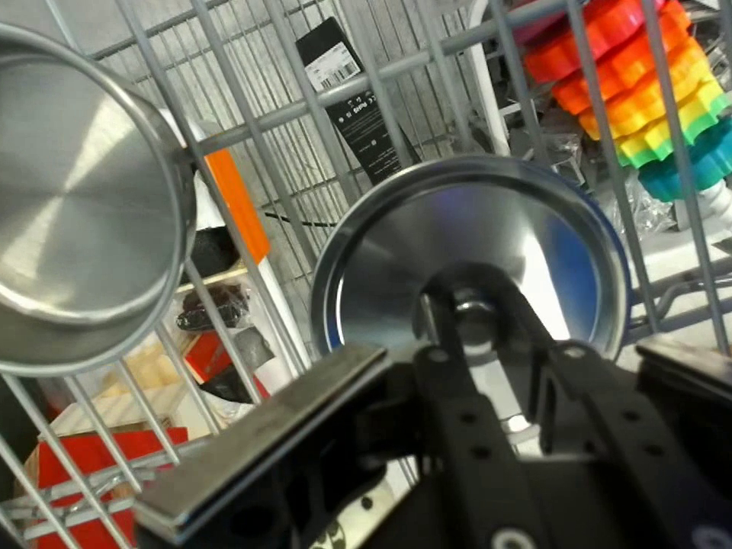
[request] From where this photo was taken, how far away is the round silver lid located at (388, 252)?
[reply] approx. 18.6 cm
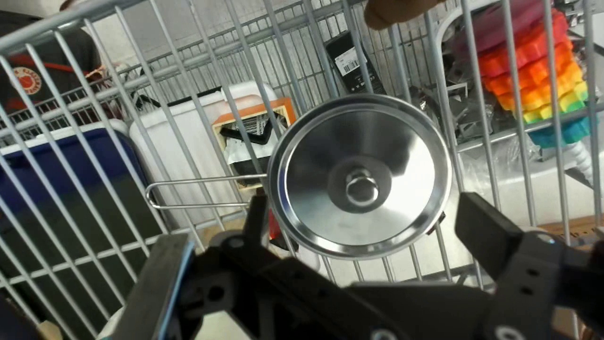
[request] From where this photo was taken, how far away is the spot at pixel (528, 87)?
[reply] approx. 54.3 cm
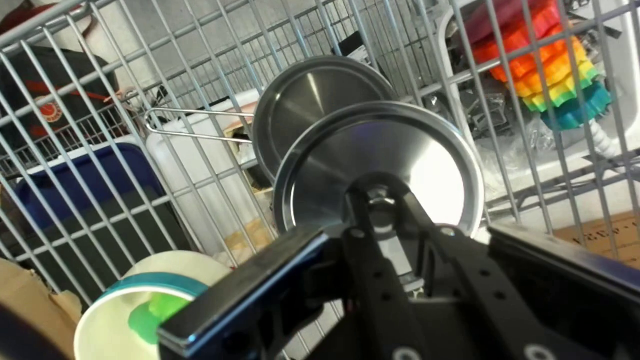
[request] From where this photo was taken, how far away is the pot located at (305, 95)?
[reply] approx. 24.8 cm
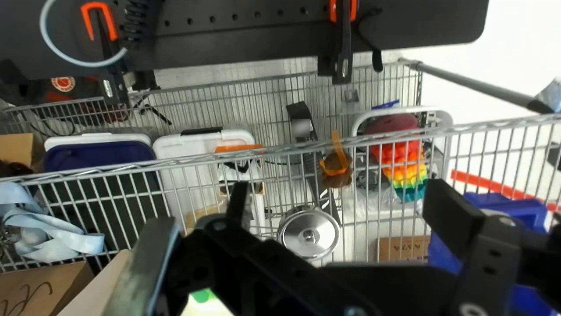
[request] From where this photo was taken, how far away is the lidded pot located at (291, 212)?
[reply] approx. 52.6 cm
